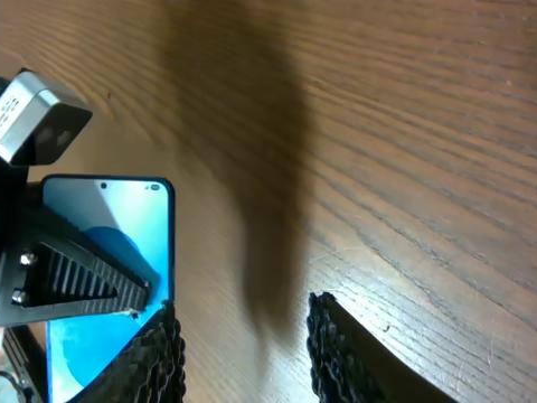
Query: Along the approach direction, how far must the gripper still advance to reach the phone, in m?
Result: 0.099
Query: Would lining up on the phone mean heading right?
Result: no
